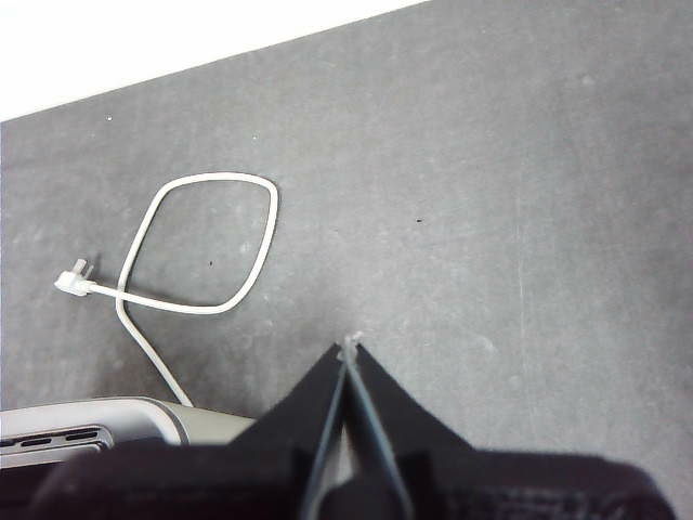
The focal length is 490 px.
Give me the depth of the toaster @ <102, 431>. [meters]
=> 0.277 m
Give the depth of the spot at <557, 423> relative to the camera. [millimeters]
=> 383 mm
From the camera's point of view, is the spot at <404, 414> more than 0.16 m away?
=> no
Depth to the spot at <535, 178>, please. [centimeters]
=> 46.5 cm
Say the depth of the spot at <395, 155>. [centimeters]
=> 51.6 cm
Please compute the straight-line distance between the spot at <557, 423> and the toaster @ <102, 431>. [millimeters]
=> 320 mm
